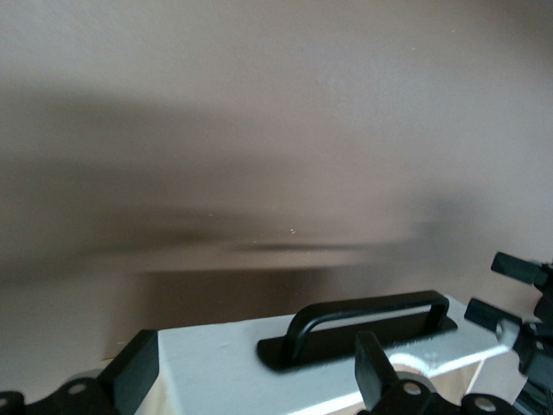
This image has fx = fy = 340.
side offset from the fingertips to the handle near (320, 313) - 4 centimetres right
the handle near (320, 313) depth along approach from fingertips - 6 centimetres
